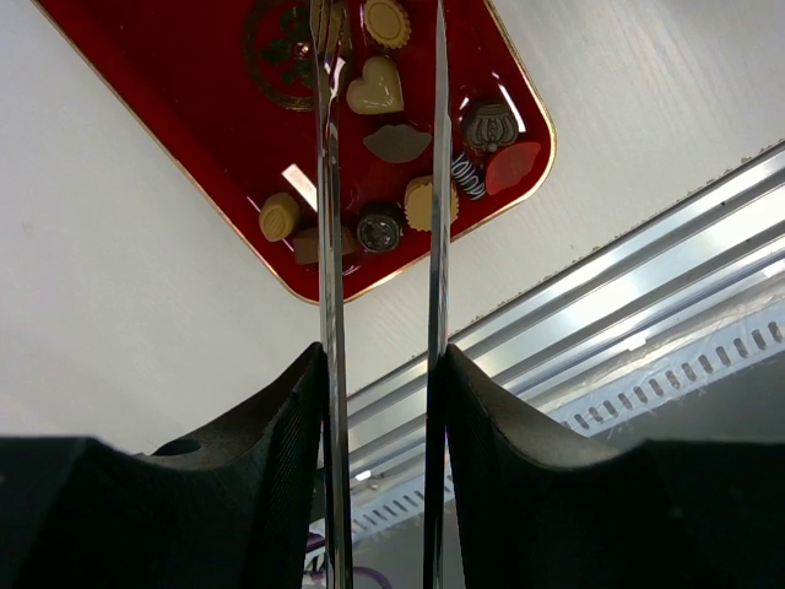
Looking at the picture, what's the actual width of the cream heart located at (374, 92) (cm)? 2.5 cm
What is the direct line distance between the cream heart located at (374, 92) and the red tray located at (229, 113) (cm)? 7.9 cm
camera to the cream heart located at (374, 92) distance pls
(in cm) 22.9 cm
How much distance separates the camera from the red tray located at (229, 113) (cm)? 25.0 cm
